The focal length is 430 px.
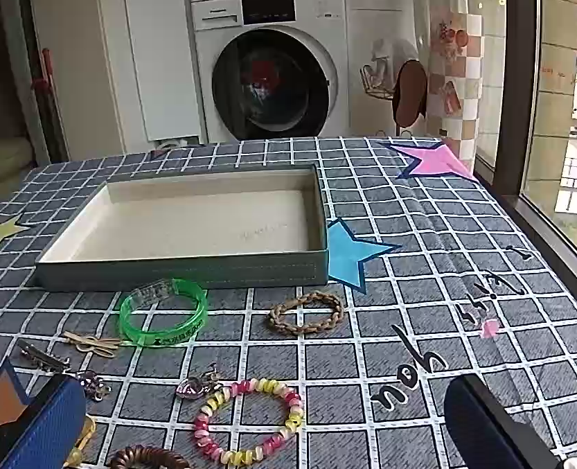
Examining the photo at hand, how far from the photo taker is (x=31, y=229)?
515mm

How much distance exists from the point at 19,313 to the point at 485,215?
0.529 m

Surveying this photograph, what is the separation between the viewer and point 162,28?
4.883 feet

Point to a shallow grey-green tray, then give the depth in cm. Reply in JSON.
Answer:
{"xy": [185, 273], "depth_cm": 37.1}

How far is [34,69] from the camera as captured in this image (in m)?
1.244

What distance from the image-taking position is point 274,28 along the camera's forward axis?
148.9 centimetres

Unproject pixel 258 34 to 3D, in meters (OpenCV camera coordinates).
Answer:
(-0.099, -0.728, 1.426)

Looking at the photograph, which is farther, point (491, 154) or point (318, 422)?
point (491, 154)

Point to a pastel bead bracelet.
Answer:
(249, 422)

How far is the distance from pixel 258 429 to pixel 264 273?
0.494 feet

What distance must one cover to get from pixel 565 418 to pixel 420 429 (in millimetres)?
110

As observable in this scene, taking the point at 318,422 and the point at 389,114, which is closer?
the point at 318,422

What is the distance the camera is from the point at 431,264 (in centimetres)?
39.5

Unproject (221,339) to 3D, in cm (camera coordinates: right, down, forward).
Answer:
(-5.2, 8.2, 32.3)

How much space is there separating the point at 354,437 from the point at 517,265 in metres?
0.257

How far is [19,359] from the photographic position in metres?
0.302

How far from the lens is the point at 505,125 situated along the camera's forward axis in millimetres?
1269

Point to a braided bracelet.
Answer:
[306,312]

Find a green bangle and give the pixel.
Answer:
(162, 312)

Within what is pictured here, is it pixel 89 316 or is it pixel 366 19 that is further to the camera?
pixel 366 19

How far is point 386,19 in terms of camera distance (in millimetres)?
1511
